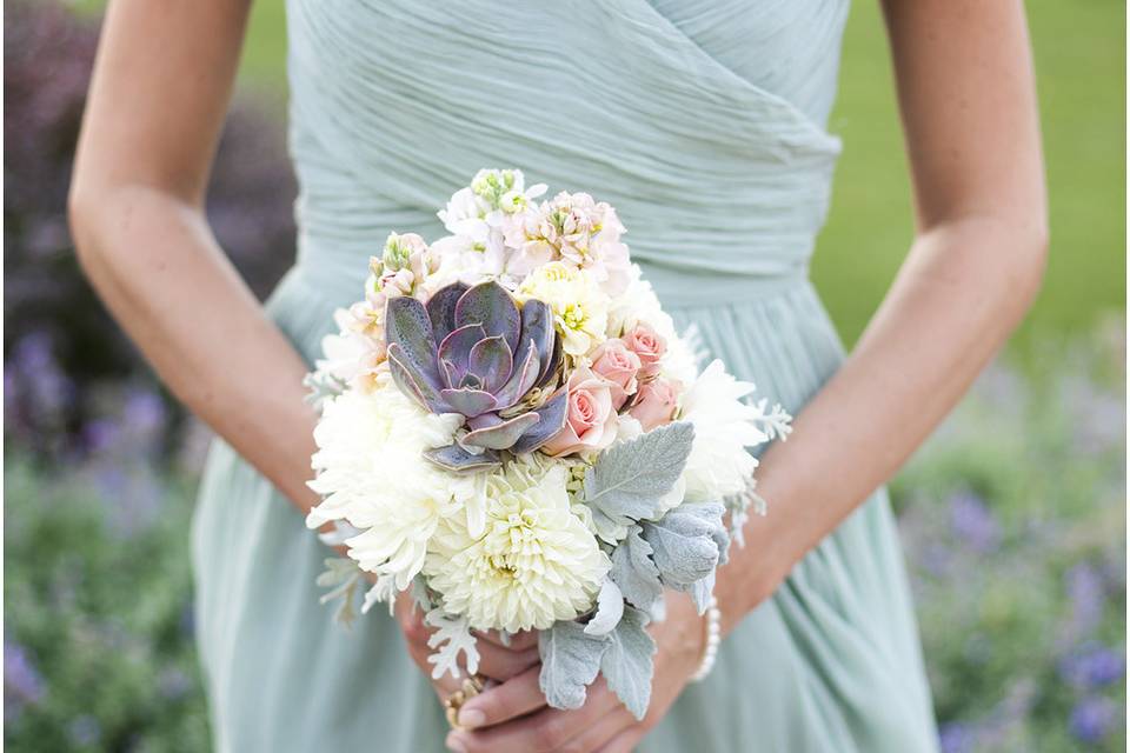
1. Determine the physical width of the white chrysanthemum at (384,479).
About 10 cm.
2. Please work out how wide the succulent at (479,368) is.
About 9 cm.
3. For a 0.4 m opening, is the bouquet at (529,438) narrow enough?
Yes.
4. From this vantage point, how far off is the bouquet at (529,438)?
About 93 cm.
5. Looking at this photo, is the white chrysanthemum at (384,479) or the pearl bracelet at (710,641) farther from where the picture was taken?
The pearl bracelet.
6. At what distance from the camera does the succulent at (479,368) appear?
About 92 cm.
